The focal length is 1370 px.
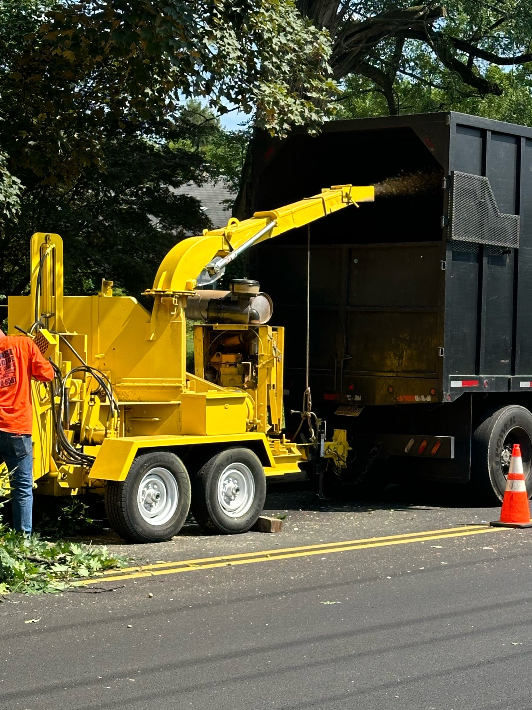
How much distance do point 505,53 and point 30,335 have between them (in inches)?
705

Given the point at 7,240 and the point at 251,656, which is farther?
the point at 7,240

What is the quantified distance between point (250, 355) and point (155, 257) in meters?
11.4

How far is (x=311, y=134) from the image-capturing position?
14748mm

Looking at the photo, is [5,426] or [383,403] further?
[383,403]

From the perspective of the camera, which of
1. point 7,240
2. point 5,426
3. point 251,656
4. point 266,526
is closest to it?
point 251,656

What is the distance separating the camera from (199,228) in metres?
24.9

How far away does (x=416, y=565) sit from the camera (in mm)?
10747

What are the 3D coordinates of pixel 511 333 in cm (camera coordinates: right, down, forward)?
(261, -23, 1452)

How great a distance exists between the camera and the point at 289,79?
1466cm

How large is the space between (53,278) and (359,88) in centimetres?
2446

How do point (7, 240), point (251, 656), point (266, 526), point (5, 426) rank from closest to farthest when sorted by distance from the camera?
1. point (251, 656)
2. point (5, 426)
3. point (266, 526)
4. point (7, 240)

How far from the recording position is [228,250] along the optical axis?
12.6 metres

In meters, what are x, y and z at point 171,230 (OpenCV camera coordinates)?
(-1.74, -2.29, 25.47)

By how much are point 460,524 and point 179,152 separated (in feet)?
45.4

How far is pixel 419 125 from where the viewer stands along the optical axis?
13.7 metres

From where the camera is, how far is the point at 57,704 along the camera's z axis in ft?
22.0

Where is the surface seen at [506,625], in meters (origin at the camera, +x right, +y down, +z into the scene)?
(1.52, 1.71, 8.61)

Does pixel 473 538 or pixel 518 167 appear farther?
pixel 518 167

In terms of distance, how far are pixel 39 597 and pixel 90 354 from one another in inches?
120

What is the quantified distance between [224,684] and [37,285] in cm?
530

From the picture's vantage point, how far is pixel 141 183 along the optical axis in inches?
962

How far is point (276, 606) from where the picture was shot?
907cm
